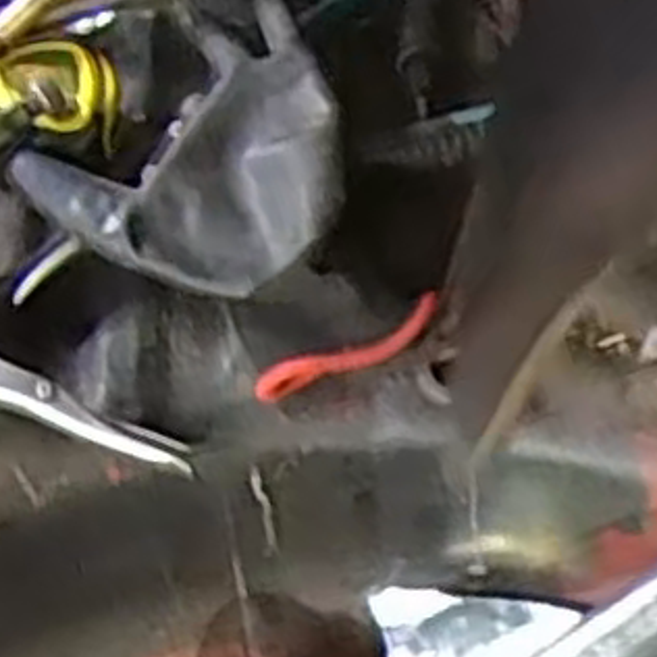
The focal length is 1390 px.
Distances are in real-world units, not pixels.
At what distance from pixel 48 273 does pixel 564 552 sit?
234 millimetres

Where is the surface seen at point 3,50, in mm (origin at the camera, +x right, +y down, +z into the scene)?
(-147, -125, 613)

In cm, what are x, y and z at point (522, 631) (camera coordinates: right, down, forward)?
(7.9, 12.3, 60.2)

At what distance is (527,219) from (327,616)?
12.52 inches

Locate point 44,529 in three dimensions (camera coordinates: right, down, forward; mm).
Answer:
(-108, 76, 537)

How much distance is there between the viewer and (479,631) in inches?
23.64

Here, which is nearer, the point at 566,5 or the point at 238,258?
the point at 566,5

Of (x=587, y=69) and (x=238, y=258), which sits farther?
(x=238, y=258)

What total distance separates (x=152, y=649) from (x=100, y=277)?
16.2cm

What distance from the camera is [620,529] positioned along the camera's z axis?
553 millimetres

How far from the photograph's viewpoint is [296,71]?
574 mm

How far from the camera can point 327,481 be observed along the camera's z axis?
1.838ft

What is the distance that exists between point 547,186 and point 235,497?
10.48 inches

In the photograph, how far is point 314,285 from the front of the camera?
21.05 inches

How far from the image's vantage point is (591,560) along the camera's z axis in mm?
569

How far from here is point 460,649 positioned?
0.597 metres

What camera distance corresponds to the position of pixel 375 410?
0.546m

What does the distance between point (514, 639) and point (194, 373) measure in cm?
17.5

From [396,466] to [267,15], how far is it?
205 mm

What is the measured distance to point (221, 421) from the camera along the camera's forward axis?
1.796 ft
